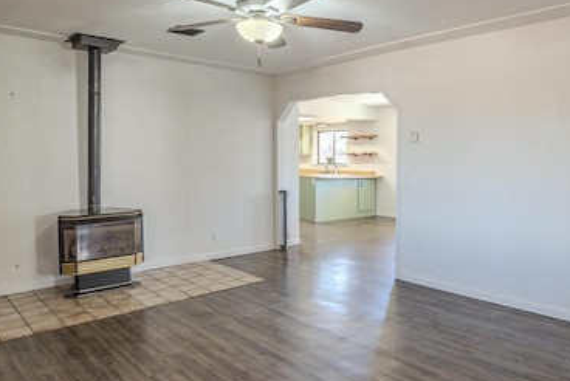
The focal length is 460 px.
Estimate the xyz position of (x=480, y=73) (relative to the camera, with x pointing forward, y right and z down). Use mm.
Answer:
(4192, 1933, -1146)

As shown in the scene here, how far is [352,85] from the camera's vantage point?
5603 mm

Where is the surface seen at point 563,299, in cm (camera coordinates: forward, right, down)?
(381, 241, 94)

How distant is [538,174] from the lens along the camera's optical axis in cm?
387

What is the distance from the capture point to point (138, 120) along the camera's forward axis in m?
5.75

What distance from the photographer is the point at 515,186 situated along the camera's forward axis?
4.05 m

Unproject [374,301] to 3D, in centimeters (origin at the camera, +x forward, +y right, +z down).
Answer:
(451, 89, 106)

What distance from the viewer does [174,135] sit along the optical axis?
19.8 feet

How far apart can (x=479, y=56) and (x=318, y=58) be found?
1.99 metres

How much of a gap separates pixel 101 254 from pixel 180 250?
1.30 metres

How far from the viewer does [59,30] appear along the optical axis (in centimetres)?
465

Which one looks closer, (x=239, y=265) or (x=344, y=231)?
(x=239, y=265)

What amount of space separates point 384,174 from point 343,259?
4039 mm

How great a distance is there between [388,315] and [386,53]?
9.37 feet

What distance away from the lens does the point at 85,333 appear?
404cm

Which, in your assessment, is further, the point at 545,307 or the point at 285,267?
the point at 285,267

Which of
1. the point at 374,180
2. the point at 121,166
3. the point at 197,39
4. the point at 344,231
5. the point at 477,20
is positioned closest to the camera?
the point at 477,20

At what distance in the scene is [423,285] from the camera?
493 centimetres

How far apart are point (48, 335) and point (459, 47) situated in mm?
4436

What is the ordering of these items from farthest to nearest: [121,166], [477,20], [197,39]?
[121,166] > [197,39] > [477,20]

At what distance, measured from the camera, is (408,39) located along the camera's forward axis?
4.45m

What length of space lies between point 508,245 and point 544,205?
527mm

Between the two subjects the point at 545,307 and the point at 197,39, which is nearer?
the point at 545,307
